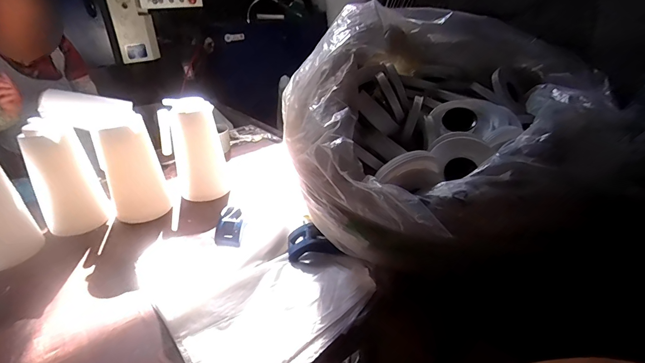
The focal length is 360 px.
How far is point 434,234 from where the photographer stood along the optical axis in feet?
1.780

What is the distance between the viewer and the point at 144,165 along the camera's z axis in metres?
0.816

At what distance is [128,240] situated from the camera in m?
0.804

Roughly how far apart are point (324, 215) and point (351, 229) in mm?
54

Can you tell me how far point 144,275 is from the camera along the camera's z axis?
69.8 centimetres

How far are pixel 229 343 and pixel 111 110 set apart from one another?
3.213ft

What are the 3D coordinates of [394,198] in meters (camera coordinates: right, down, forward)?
(0.109, 0.026, 0.545)

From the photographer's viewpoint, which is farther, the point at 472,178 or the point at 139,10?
the point at 139,10

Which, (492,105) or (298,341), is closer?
(298,341)

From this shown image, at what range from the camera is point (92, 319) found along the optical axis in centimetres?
60.8

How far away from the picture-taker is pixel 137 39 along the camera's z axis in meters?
2.063

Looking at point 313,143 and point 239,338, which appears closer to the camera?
point 239,338

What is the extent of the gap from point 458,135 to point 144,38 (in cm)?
203.0

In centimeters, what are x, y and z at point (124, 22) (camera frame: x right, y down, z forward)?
(-107.8, -86.6, 197.2)

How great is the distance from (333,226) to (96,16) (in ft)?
6.435

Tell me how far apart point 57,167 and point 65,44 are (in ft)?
2.685

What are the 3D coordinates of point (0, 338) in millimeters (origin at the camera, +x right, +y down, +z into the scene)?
(-521, 254, 586)

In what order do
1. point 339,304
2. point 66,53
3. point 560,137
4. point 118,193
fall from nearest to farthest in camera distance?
point 339,304 < point 560,137 < point 118,193 < point 66,53

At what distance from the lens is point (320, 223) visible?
64.1cm

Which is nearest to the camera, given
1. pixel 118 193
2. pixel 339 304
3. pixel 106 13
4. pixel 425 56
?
pixel 339 304

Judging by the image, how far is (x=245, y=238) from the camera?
31.65 inches

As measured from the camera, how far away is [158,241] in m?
0.787

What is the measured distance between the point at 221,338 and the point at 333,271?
0.227 meters
